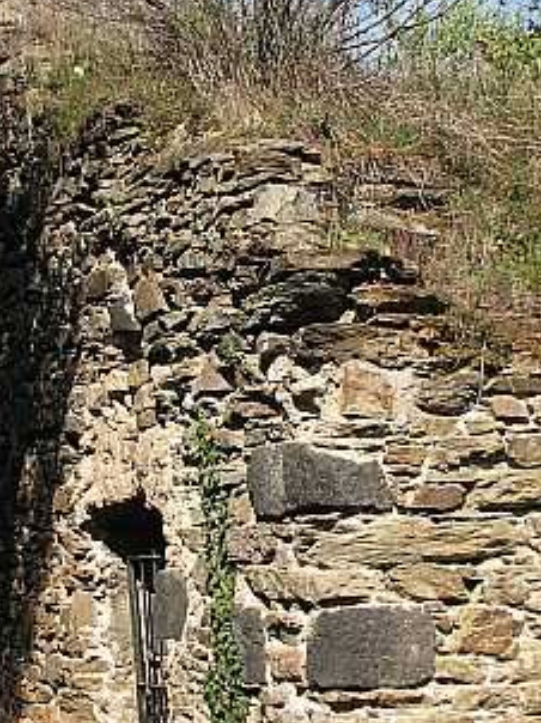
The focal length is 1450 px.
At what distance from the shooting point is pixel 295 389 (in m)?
5.08

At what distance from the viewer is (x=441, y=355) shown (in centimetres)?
514

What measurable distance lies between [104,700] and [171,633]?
883 millimetres

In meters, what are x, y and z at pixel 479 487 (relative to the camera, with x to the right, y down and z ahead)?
(0.73, 0.44, 5.09)

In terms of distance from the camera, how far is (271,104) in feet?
19.2

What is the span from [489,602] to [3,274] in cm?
348

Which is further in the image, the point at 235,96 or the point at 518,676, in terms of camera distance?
the point at 235,96

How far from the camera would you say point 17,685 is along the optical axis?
23.1ft

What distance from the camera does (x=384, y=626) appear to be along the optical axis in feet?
16.0

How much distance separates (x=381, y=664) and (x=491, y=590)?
0.49m

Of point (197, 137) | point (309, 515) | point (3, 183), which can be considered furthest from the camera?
point (3, 183)

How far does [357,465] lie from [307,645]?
24.9 inches

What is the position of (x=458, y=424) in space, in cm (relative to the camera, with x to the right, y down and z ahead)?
(66, 22, 512)

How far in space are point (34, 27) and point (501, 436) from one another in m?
3.88

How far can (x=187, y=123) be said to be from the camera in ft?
19.6

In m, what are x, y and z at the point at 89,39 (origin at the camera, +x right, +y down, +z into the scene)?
(-0.88, -1.57, 7.10)

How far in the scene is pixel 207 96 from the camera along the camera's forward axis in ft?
19.8

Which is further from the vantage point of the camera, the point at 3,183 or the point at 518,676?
the point at 3,183

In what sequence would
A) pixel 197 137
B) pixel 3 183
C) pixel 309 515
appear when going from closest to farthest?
pixel 309 515 → pixel 197 137 → pixel 3 183

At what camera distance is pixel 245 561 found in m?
5.19

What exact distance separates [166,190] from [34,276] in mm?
1452

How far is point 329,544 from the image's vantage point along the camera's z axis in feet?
16.2

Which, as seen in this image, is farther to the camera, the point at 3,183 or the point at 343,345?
the point at 3,183
